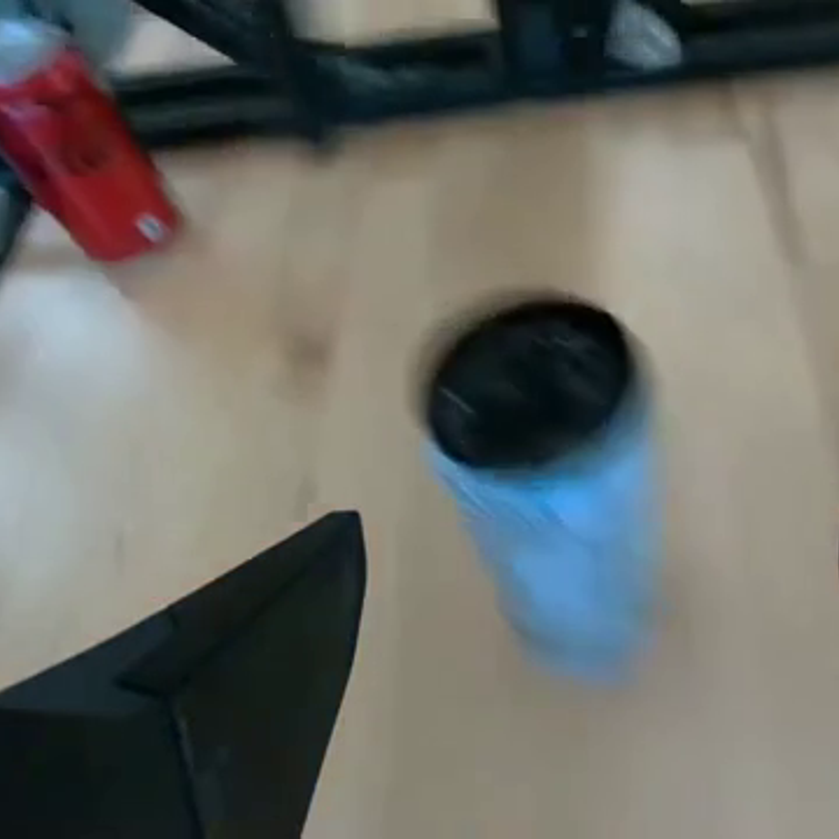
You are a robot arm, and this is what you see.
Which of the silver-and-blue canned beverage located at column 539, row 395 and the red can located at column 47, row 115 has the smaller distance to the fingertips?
the silver-and-blue canned beverage
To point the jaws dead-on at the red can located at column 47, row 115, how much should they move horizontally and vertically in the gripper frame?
0.256 m to the left and 0.067 m up
